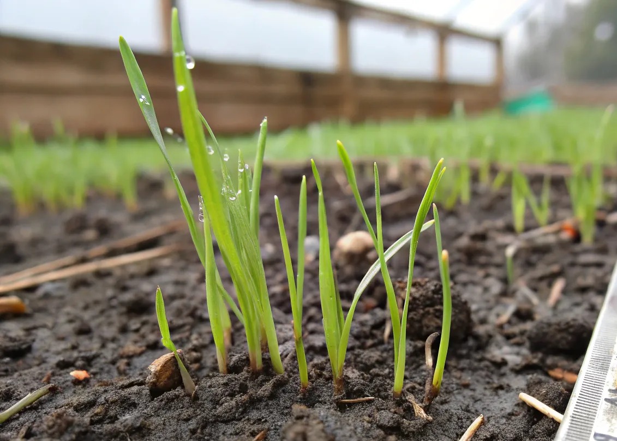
Query: What's the camera depth reading for the bent grass leaf @ [169, 343] (mm)? A rough figure will do. Answer in a sentence.
Result: From the viewpoint of this photo, the bent grass leaf @ [169, 343] is 116 millimetres away.
Query: How far does the dry straw piece @ [540, 407] lie from the point of view of this shot (mm)? A rough figure will do. Tell me briefly.
Result: The dry straw piece @ [540, 407] sits 126 millimetres from the camera.
Query: Depth of the curved grass blade @ [410, 273] from the viewer (mm)? A rough figure will do. Answer in a sentence.
Result: The distance from the camera to the curved grass blade @ [410, 273] is 114 millimetres.
Query: how far away is pixel [0, 344] from the camera in this shot
(Unit: mm) A rough figure will do. Tell me briefly.
Result: Measured from the camera, pixel [0, 344] is 150 millimetres away.
Query: whether pixel [24, 354] is farther from the viewer than pixel [161, 370]
True or false?
Result: true
Query: Is pixel [259, 375] at less than 80 millimetres from the camera? True or false?
Result: false
